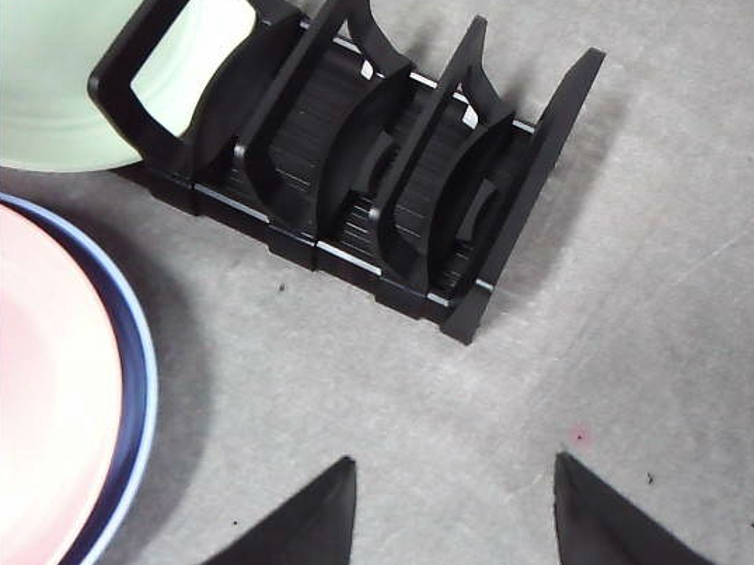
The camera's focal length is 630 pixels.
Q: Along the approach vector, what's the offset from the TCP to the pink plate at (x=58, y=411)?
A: 14.1 centimetres.
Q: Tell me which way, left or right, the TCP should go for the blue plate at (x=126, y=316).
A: Left.
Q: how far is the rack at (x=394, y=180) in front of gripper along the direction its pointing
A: 14.3 centimetres.
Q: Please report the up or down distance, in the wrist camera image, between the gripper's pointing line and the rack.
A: Up 3.6 centimetres.
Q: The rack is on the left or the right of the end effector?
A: Left.
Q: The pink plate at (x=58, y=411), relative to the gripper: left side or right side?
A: Left.
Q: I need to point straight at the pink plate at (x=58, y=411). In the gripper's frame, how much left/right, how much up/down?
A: Left 17.4 centimetres; down 6.4 centimetres.
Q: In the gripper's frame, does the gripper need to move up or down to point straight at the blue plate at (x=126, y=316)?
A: Down.
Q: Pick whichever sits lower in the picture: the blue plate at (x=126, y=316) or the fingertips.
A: The fingertips.
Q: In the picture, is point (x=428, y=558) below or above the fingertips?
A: Below.
